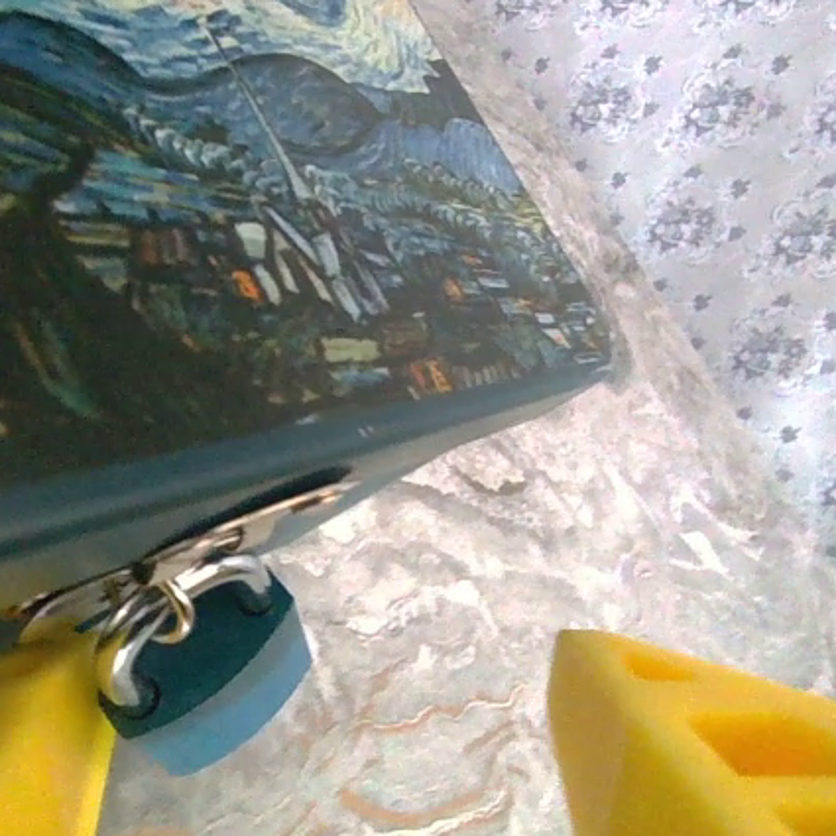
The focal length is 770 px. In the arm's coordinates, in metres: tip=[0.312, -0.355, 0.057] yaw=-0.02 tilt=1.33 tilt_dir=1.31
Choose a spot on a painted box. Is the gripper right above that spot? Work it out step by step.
Painted box: pixel (75, 203)
Going straight down, the gripper lands at: (302, 686)
Gap right in the image ≈ -0.054 m
Gap up in the image ≈ 0.012 m
Image right, in the arm's axes = (cos(yaw), sin(yaw)) = (cos(-0.02), sin(-0.02)) = (1.000, -0.020)
Image up, in the arm's axes = (-sin(yaw), cos(yaw)) = (0.020, 1.000)
Move = gap right × image right + gap up × image up = -0.054 × (1.000, -0.020) + 0.012 × (0.020, 1.000) = (-0.054, 0.013) m
New position = tip + move = (0.312, -0.355) + (-0.054, 0.013) = (0.258, -0.342) m
Distance to move = √((-0.054)² + 0.013²) = 0.056 m
Lined up (within 0.02 m)? 0.056 ≥ 0.02, so no
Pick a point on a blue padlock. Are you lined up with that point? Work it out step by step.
Blue padlock: pixel (213, 657)
Going straight down, the gripper lands at: (302, 686)
Gap right in the image ≈ -0.016 m
Gap up in the image ≈ -0.002 m
Image right, in the arm's axes = (cos(yaw), sin(yaw)) = (cos(-0.02), sin(-0.02)) = (1.000, -0.020)
Image up, in the arm's axes = (-sin(yaw), cos(yaw)) = (0.020, 1.000)
Move = gap right × image right + gap up × image up = -0.016 × (1.000, -0.020) + (-0.002) × (0.020, 1.000) = (-0.016, -0.002) m
New position = tip + move = (0.312, -0.355) + (-0.016, -0.002) = (0.296, -0.357) m
Distance to move = √((-0.016)² + (-0.002)²) = 0.016 m
Lined up (within 0.02 m)? 0.016 < 0.02, so yes
